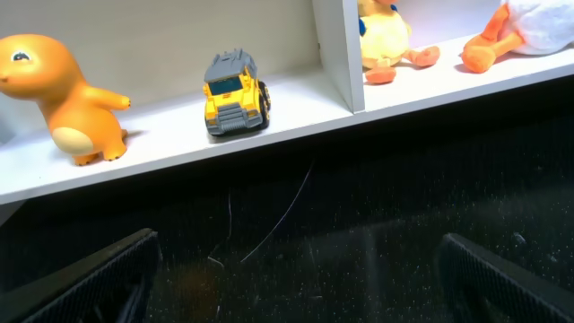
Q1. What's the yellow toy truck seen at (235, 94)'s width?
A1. 6.7 centimetres.

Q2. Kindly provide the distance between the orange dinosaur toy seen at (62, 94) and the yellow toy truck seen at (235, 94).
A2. 17.2 centimetres.

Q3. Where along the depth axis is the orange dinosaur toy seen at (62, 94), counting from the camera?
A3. 28.5 centimetres.

